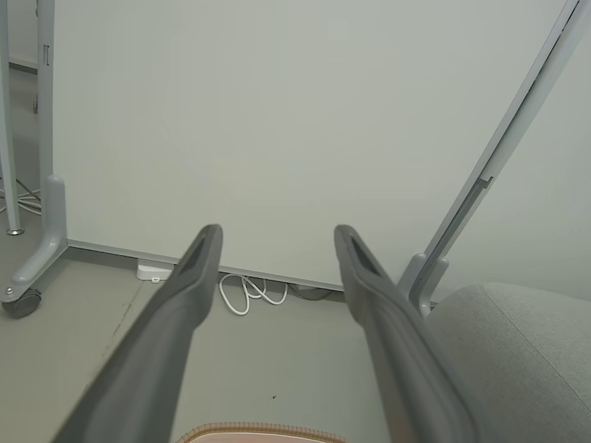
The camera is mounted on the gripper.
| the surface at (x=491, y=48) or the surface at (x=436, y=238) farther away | surface at (x=436, y=238) |
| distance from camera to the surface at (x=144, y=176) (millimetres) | 672 |
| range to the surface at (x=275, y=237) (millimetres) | 792 |
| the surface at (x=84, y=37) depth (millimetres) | 527 |
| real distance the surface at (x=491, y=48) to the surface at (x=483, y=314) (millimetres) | 548 |
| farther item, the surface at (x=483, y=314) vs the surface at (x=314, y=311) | surface at (x=314, y=311) |
